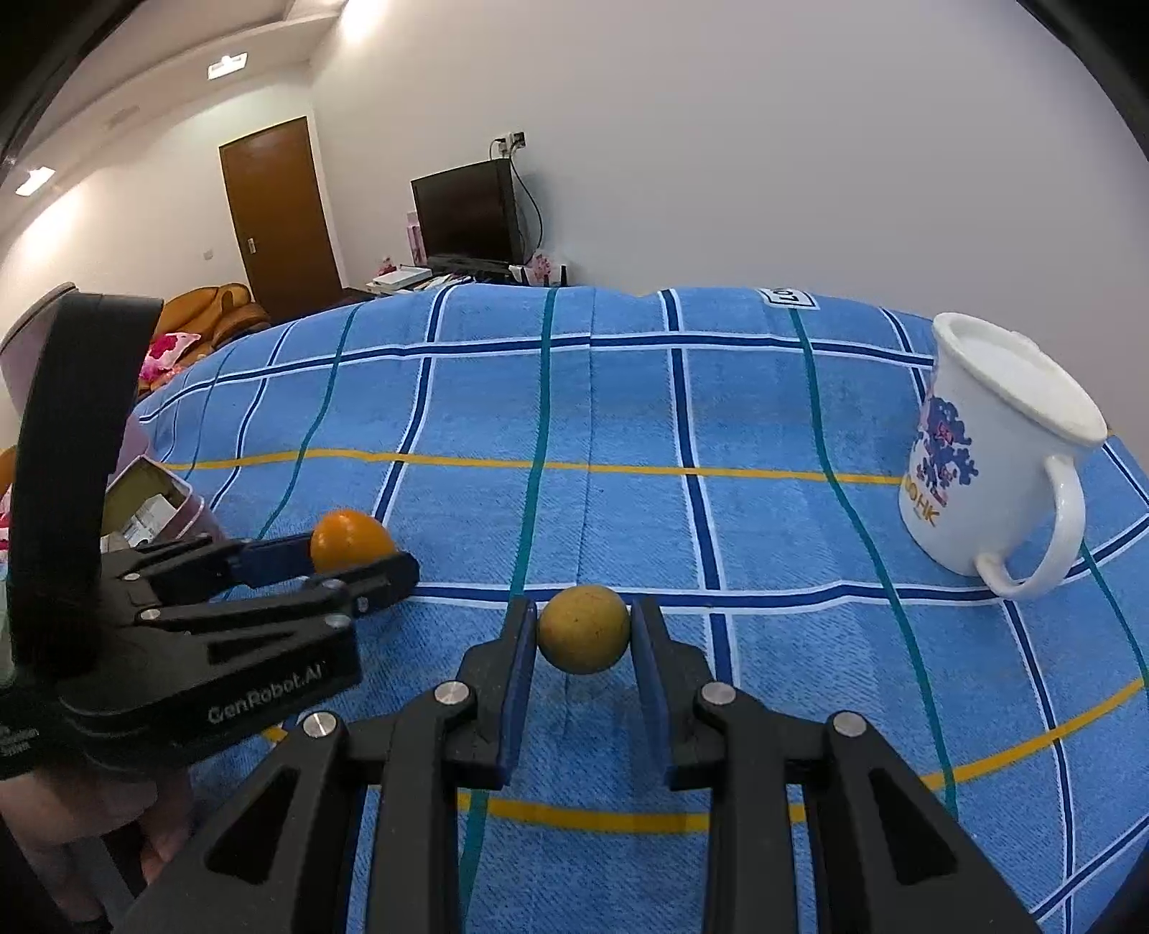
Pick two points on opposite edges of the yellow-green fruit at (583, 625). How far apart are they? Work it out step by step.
True span ≈ 2.4 cm
Edges: (583, 585), (583, 674)
Apparent span = 674 − 585 = 89 px
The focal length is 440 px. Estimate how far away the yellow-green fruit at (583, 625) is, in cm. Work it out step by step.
Distance = focal length × true span ÷ apparent span = 440 × 2.4 ÷ 89 = 11.9 cm
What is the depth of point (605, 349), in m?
0.24
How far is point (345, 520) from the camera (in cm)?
16.4
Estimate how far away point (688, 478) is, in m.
0.21
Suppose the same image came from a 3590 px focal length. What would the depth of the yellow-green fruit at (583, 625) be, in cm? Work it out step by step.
Distance = focal length × true span ÷ apparent span = 3590 × 2.4 ÷ 89 = 96.8 cm
